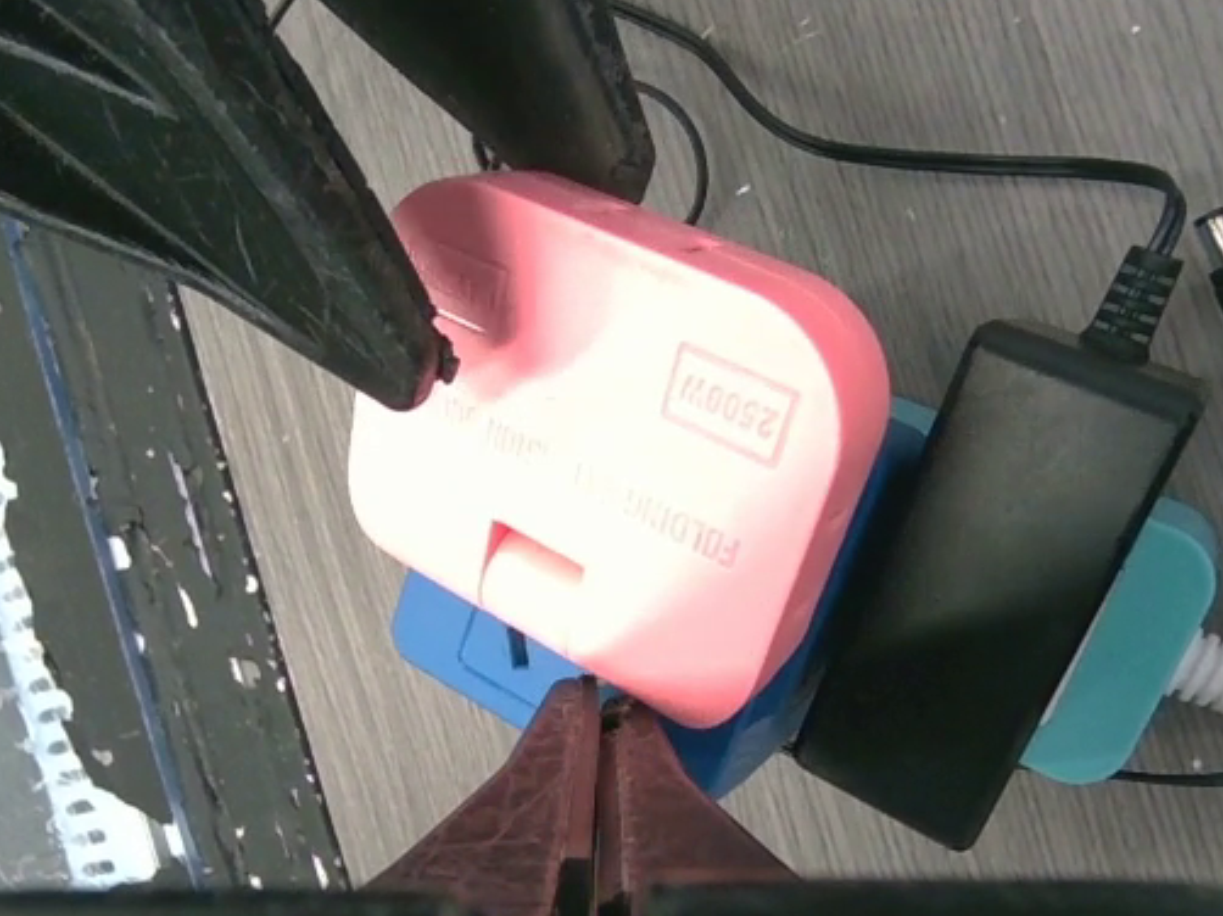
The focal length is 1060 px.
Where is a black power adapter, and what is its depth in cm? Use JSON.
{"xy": [987, 571], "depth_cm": 14.0}
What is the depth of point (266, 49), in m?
0.09
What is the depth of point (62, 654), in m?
0.35
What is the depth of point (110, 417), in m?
0.33
